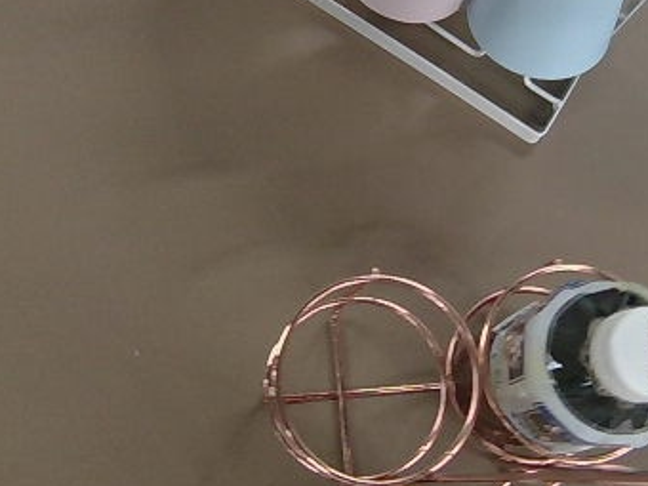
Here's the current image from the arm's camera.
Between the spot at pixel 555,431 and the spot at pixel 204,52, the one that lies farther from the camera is the spot at pixel 204,52.
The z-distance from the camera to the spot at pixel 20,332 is 462mm.
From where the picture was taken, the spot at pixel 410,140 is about 512mm away.
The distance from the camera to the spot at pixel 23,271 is 469mm.
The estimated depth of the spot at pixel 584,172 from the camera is 521mm.
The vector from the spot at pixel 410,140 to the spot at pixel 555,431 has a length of 226mm.
